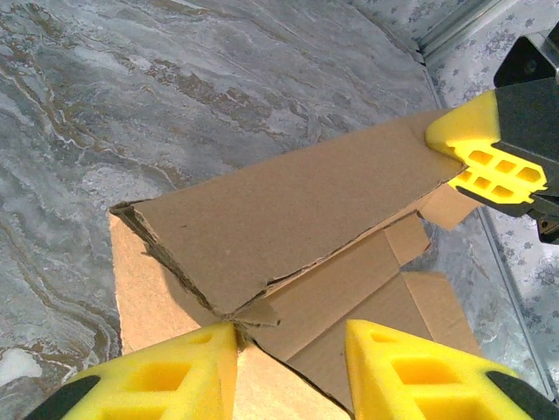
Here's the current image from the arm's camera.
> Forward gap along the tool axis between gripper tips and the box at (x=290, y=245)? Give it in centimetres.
2.2 cm
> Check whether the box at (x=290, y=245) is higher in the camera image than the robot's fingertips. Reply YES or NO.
YES
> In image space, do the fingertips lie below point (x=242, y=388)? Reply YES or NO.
NO
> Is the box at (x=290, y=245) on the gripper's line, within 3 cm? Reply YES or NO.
YES
